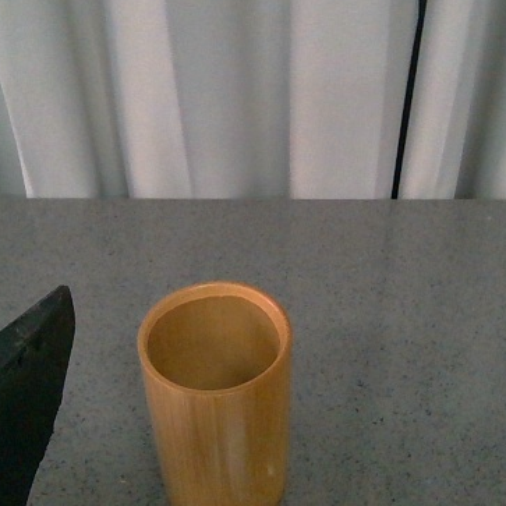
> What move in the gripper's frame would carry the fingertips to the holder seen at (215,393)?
It's 23 millimeters to the left, 151 millimeters down and 101 millimeters forward in the gripper's frame.
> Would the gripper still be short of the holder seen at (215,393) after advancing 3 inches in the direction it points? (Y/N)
Y.
